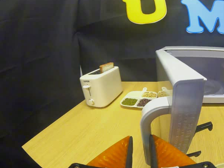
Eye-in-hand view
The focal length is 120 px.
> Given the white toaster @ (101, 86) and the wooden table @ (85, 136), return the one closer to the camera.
In the depth comparison of the white toaster @ (101, 86) and the wooden table @ (85, 136), the closer one is the wooden table.
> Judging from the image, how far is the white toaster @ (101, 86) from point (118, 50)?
Measured in 3D, the distance from the white toaster @ (101, 86) to point (118, 50) is 438mm.
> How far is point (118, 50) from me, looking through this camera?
Along the camera's viewing axis, point (118, 50) is 841mm out.
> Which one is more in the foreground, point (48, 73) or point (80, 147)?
Looking at point (48, 73) and point (80, 147), what sits nearer the lens is point (80, 147).
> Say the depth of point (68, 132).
The camera's distance to point (68, 132) comes out to 412mm.
